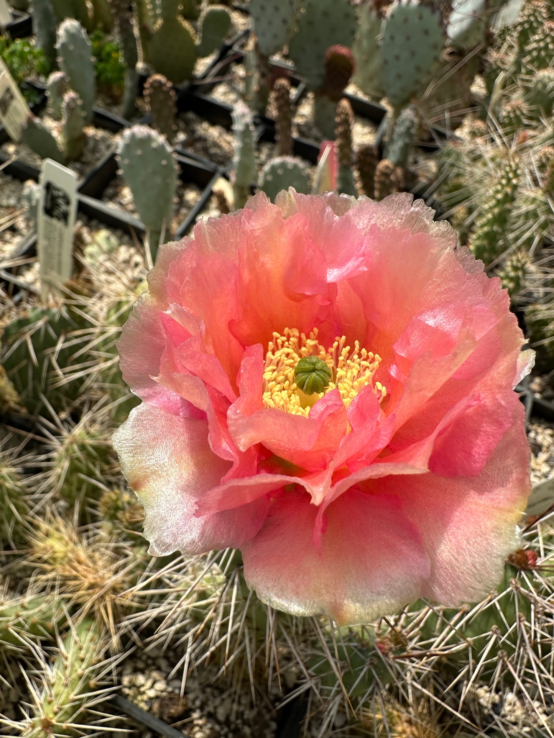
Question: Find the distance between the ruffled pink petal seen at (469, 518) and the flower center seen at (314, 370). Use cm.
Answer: As the crow flies, the ruffled pink petal seen at (469, 518) to the flower center seen at (314, 370) is 5.6 cm.

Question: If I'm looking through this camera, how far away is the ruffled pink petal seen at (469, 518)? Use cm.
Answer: The distance between the lens and the ruffled pink petal seen at (469, 518) is 20.4 cm.

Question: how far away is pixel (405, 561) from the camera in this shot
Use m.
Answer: The camera is separated from pixel (405, 561) by 0.200 m.

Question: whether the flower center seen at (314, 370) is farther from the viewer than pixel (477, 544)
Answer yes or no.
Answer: Yes

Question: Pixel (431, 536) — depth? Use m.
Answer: From the lens, pixel (431, 536) is about 0.205 m away.

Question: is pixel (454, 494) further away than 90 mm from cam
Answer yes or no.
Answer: Yes

